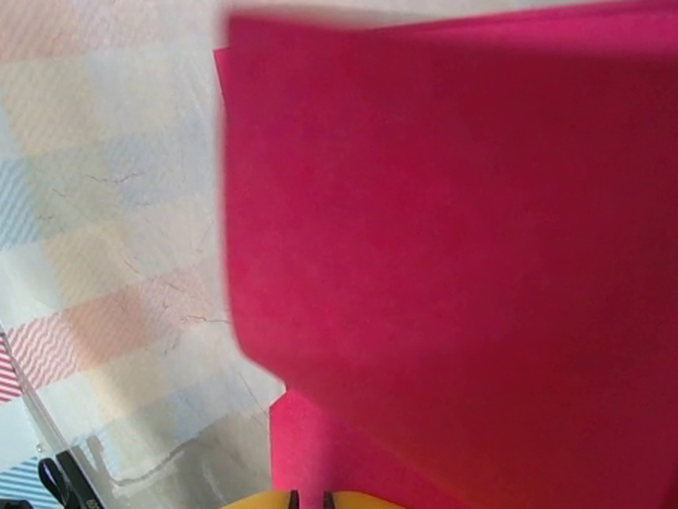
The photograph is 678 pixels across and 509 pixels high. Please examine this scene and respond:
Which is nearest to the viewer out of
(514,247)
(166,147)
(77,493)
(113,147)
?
(514,247)

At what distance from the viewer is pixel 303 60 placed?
0.071m

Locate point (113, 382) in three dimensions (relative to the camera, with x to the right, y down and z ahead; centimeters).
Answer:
(-8.8, 4.9, 22.0)

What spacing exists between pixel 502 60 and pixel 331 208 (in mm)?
29

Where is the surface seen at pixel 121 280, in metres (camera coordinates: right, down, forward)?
(-0.062, 0.007, 0.165)

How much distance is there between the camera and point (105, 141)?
0.137 meters

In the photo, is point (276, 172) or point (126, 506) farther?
point (126, 506)

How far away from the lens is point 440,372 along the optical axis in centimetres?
6.7

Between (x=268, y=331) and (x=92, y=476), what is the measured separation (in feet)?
1.149

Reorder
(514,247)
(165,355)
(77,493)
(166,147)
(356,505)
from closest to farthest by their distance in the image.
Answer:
(514,247)
(356,505)
(166,147)
(165,355)
(77,493)

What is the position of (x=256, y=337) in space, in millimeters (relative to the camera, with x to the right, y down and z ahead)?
(-14, 15, 101)

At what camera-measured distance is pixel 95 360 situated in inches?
9.16

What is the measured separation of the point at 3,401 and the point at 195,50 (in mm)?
668

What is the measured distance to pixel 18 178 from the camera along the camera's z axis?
9.28 inches

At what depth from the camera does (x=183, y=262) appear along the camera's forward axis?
0.124 metres

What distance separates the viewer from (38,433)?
0.632m

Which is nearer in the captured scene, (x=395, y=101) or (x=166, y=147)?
(x=395, y=101)

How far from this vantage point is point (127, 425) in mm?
227

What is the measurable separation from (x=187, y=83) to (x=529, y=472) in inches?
3.00

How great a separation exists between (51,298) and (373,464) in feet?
0.751

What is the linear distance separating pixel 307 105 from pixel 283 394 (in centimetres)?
4.9

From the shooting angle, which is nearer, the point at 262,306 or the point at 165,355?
the point at 262,306

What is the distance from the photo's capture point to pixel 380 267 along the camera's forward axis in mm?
70
